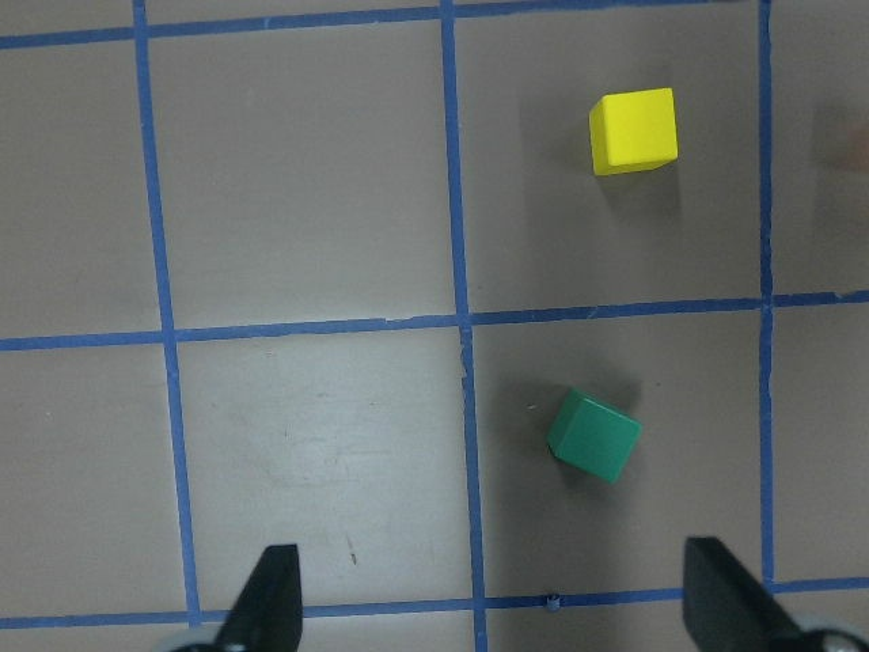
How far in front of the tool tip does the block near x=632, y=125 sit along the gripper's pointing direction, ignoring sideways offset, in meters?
0.303 meters.
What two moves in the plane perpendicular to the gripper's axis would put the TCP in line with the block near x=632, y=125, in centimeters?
Right 12.1 centimeters; up 16.7 centimeters.
